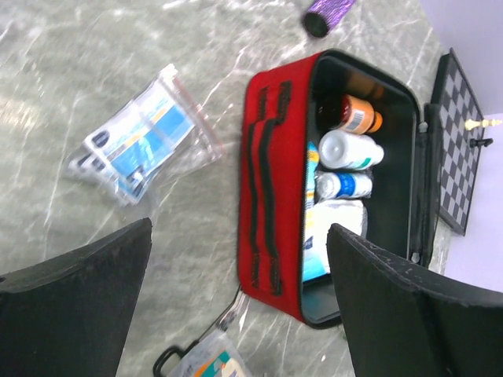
If you ran np.fliplr on the photo, which side would the white bottle at (343, 149) appear on, left or right?
left
Scanning the photo from its left edge to its right, does the centre come after or before the white bottle at (343, 149)?
before
